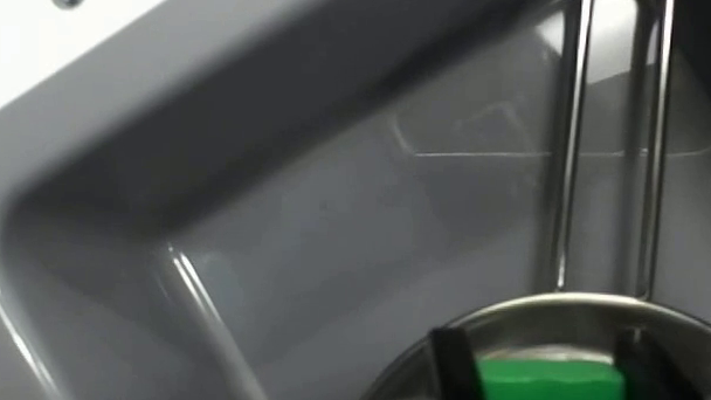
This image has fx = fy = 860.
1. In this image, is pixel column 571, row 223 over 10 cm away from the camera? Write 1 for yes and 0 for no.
1
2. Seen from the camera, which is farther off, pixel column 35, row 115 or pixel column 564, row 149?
pixel column 564, row 149
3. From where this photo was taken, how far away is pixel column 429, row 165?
22.3 cm
